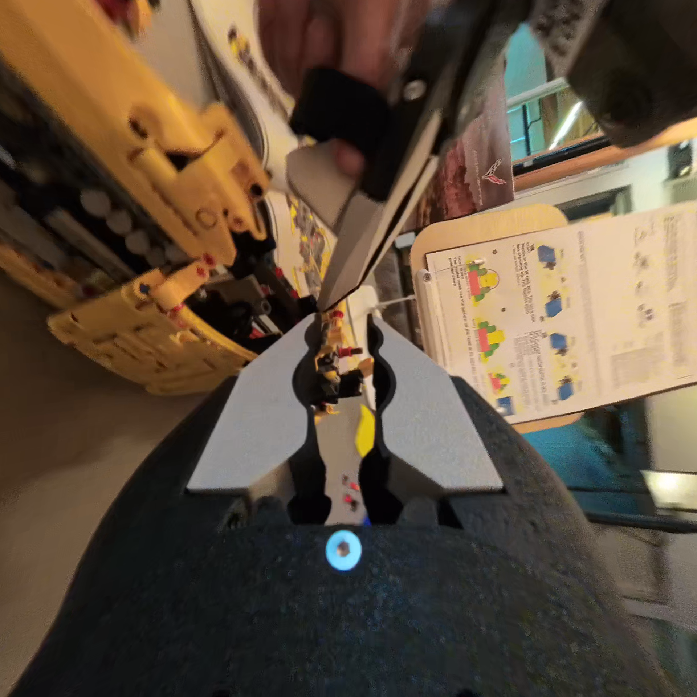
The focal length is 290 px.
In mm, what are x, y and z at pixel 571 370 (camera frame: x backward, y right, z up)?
(-452, 345, -35)

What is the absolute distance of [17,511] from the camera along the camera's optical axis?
0.413 ft

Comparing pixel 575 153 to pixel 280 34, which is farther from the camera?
pixel 575 153

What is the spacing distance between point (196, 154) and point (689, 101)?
0.17 metres

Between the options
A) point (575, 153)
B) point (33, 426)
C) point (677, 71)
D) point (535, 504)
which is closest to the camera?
point (535, 504)

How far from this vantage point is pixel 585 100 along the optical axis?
5.28 inches

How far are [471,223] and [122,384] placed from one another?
0.45 meters

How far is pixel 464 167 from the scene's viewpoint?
41.5 cm

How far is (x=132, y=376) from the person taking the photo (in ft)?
0.47

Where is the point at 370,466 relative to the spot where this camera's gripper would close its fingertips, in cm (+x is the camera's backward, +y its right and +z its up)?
(-26.6, 3.3, -18.4)

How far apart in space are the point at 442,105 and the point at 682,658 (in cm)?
614.4

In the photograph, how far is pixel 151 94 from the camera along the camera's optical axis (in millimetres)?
76

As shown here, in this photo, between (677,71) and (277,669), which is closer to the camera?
(277,669)

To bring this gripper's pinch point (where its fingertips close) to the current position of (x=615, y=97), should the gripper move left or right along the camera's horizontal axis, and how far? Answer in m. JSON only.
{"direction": "right", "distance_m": 0.111}

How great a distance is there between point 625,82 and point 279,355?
0.17m

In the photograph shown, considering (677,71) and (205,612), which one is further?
(677,71)

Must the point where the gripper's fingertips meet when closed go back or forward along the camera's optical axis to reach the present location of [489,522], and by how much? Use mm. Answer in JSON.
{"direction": "back", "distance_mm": 95}

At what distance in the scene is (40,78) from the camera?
6.8 centimetres

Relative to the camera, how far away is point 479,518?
0.189 feet

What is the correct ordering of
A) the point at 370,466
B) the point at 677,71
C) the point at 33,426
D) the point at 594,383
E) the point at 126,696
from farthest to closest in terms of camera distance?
the point at 594,383, the point at 370,466, the point at 33,426, the point at 677,71, the point at 126,696

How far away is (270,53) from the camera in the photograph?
0.14m

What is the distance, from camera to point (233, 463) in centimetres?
6.8

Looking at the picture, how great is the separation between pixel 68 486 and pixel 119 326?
0.311ft

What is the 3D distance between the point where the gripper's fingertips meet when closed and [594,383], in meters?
0.49

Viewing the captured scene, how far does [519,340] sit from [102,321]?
1.599 ft

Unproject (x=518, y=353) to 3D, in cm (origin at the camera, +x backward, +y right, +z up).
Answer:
(-44.8, 26.1, -0.8)

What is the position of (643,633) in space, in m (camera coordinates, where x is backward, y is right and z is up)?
(-3.608, 3.644, -3.518)
